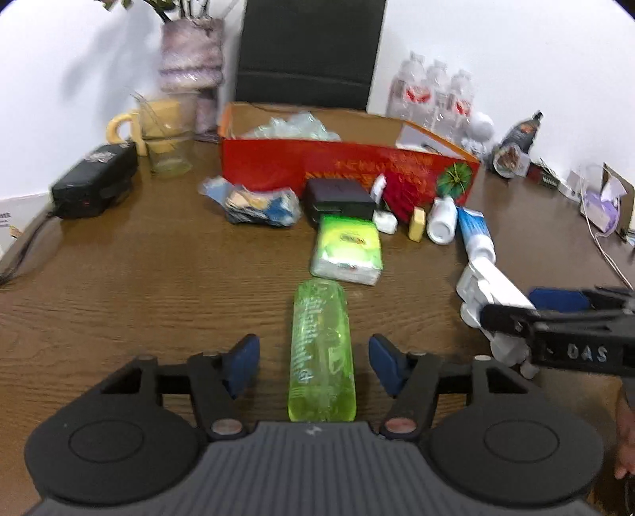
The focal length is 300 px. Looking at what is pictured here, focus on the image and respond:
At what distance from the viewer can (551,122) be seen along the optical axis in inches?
24.64

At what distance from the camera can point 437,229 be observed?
0.280 metres

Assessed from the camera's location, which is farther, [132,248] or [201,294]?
[132,248]

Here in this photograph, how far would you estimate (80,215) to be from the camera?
0.808ft

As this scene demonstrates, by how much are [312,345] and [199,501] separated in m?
0.110

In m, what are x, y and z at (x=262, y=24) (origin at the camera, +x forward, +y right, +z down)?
(0.385, -0.093, -0.426)

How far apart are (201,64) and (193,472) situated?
57.5 centimetres

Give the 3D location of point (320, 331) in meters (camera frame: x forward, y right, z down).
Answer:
(0.150, 0.002, 0.032)

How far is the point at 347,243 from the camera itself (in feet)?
0.758

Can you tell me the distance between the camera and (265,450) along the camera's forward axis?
0.169ft

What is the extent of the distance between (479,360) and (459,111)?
69.8 centimetres

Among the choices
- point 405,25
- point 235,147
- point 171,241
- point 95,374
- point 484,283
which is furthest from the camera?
point 405,25

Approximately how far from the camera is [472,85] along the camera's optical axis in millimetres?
571

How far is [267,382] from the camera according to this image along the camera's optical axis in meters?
0.154

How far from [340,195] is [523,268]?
226 mm

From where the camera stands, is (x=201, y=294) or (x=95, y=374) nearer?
(x=95, y=374)

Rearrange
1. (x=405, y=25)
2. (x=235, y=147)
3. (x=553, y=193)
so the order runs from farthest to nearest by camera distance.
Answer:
(x=553, y=193) → (x=405, y=25) → (x=235, y=147)

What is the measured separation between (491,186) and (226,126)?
0.492 m

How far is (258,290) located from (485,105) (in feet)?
2.542

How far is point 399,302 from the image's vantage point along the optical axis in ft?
0.710

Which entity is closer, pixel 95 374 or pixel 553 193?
pixel 95 374

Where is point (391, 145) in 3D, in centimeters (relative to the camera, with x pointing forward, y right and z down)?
(53.2, 14.7, -23.8)

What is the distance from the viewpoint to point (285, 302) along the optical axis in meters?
0.202
